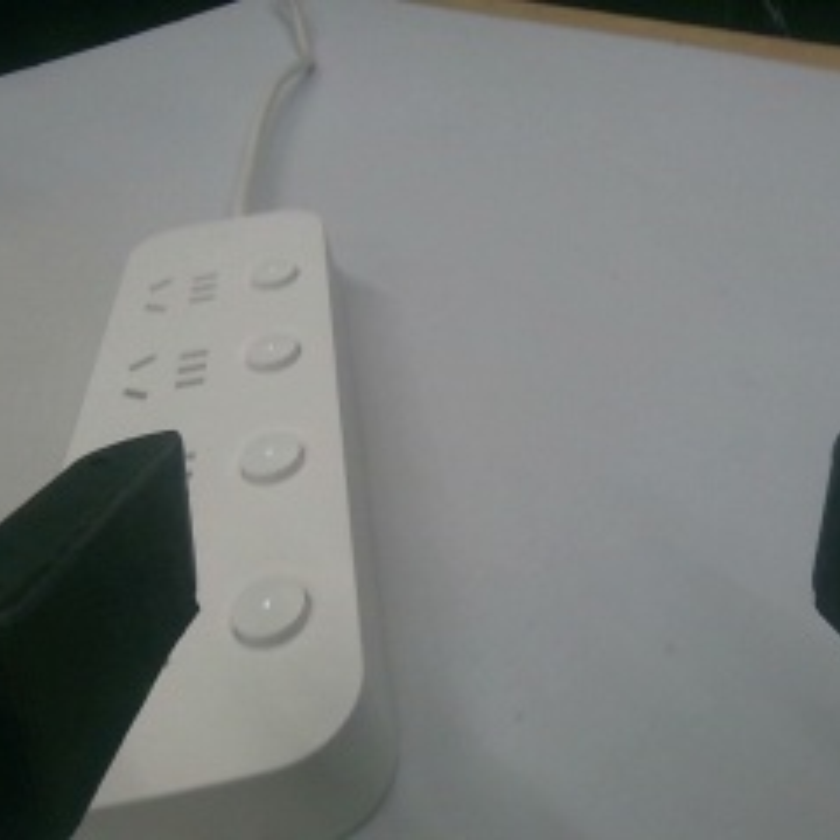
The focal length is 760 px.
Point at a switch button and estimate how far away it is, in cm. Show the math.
Pixel: (267, 610)
Endpoints: (232, 612), (306, 612)
Span in pixels = 306 − 232 = 74 px
Actual span ≈ 1.4 cm
Distance = focal length × actual span / span in pixels = 760 × 1.4 / 74 = 14.4 cm
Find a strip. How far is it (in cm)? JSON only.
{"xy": [225, 509], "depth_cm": 16.3}
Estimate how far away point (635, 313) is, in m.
0.253
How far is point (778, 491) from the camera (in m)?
0.191
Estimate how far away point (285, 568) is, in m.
0.150
